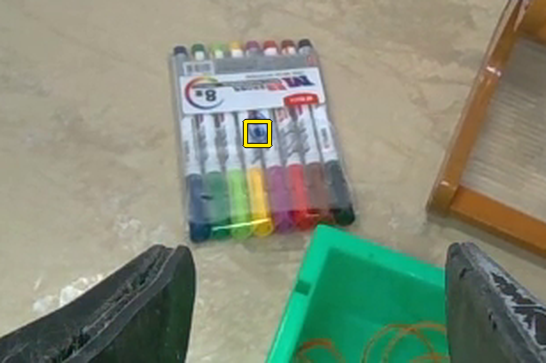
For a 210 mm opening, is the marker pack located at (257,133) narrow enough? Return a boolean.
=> True
